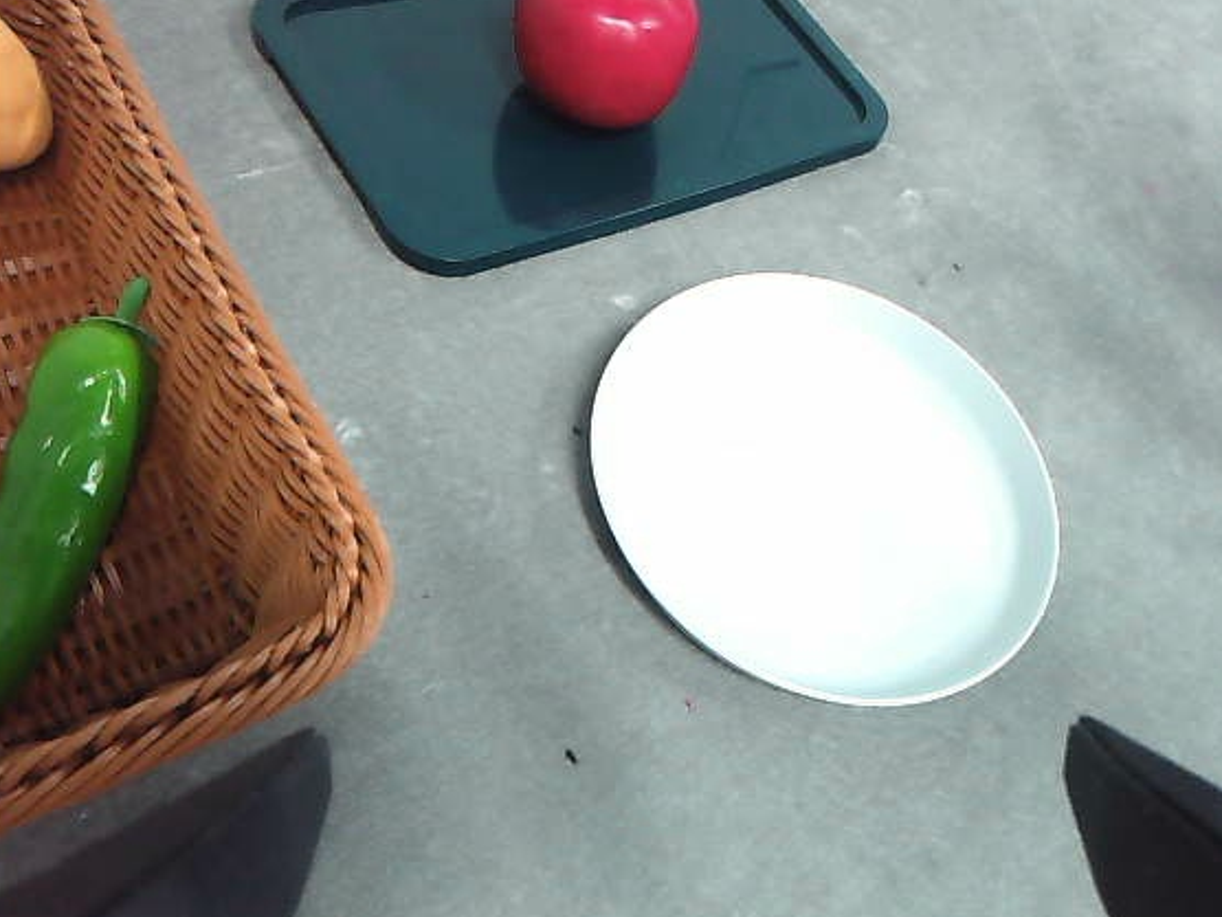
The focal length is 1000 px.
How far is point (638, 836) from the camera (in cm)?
31.0
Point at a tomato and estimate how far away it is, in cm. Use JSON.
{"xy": [605, 45], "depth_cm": 40.5}
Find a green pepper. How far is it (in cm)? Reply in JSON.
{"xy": [58, 478], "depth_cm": 27.4}
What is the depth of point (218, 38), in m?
0.421
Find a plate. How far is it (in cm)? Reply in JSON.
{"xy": [825, 487], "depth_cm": 38.9}
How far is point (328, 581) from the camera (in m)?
0.257
